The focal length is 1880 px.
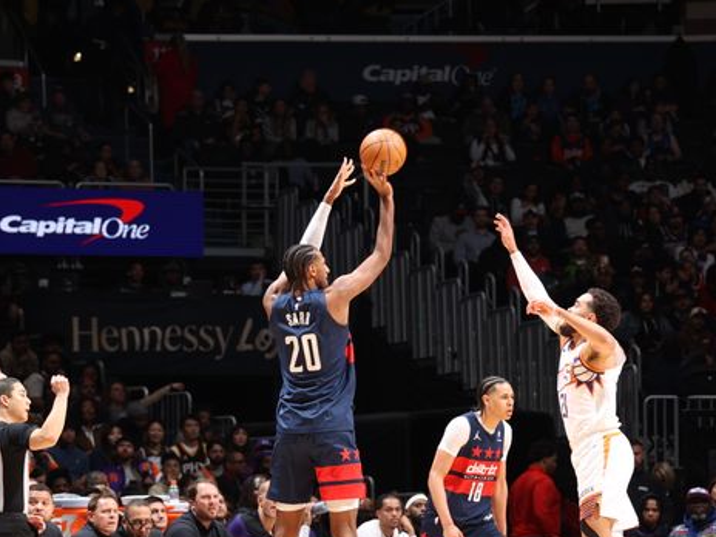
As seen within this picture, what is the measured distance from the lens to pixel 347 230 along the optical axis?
70.3ft

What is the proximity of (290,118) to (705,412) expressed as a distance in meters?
9.01

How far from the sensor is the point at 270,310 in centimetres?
1062

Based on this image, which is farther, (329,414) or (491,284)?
(491,284)

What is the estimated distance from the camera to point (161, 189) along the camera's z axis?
2307 cm

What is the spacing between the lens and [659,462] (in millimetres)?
17555

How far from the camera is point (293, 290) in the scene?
10.5 metres

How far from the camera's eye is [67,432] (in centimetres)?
1737

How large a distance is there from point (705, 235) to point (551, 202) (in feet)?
6.55

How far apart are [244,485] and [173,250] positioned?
296 inches

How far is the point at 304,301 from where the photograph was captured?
10.5 metres

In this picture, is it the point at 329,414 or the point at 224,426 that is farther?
the point at 224,426

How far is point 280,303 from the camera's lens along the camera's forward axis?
1055 centimetres

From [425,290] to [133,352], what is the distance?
338 cm

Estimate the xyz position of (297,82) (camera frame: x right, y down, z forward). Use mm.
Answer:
(-882, -2688, 27240)

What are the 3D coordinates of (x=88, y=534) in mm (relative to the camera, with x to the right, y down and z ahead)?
(-1915, 1893, 13285)

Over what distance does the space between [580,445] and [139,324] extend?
1048cm

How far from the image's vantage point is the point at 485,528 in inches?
486

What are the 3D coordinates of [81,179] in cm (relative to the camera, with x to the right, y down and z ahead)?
(-345, -110, 2336)

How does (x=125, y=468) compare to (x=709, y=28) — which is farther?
(x=709, y=28)

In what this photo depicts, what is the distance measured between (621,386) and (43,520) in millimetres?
7541

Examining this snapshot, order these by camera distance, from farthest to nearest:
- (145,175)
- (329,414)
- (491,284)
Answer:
(145,175) > (491,284) > (329,414)

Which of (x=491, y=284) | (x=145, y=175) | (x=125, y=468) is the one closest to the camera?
(x=125, y=468)
